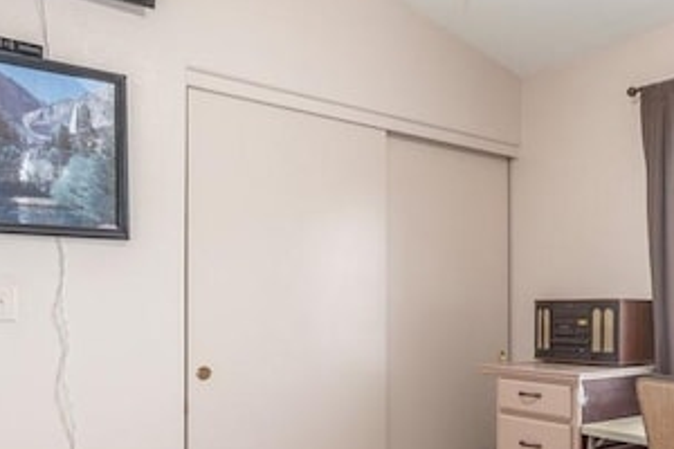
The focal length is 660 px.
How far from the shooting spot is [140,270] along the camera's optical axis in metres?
2.67

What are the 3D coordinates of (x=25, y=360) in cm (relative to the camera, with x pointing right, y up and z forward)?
(-102, -48, 244)

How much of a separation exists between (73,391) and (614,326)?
213 cm

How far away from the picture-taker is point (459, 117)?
357cm

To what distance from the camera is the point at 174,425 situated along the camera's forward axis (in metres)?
2.66

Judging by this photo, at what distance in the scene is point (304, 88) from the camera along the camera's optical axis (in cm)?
310

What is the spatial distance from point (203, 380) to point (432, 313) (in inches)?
49.1

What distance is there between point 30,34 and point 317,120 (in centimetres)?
110

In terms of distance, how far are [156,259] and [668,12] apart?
2.44 metres

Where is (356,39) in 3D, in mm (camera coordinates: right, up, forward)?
(119, 844, 3274)

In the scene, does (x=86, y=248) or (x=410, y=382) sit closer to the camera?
(x=86, y=248)

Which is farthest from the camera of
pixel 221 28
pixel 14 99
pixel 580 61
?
pixel 580 61

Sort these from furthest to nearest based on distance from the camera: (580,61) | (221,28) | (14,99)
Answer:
1. (580,61)
2. (221,28)
3. (14,99)

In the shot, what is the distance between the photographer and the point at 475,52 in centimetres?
369

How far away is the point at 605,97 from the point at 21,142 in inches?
99.8

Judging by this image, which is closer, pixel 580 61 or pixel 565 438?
pixel 565 438

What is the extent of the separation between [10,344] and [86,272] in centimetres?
34

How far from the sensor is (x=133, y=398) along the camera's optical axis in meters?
2.60

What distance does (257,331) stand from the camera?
9.47 ft

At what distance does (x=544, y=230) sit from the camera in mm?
3563

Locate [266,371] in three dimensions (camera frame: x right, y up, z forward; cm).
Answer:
(-29, -64, 289)

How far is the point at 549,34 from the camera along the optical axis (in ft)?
11.1

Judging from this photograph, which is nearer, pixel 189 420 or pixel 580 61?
pixel 189 420
